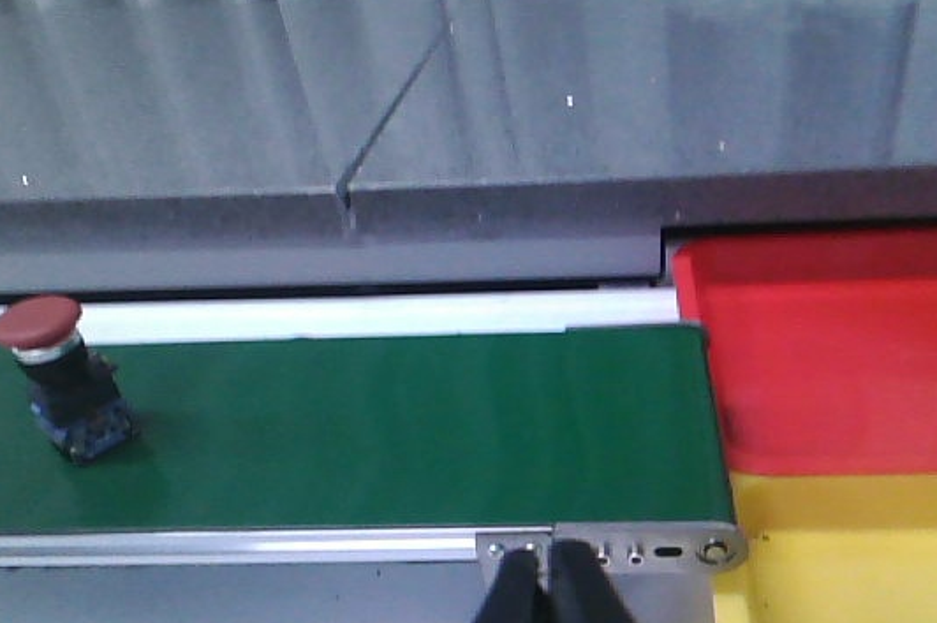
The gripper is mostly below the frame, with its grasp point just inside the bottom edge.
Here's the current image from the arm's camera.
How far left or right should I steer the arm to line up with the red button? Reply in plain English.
The left/right gap between the gripper fingers and the red button measures 0.233 m to the left.
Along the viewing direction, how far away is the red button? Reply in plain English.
In this image, the depth of the red button is roughly 0.395 m.
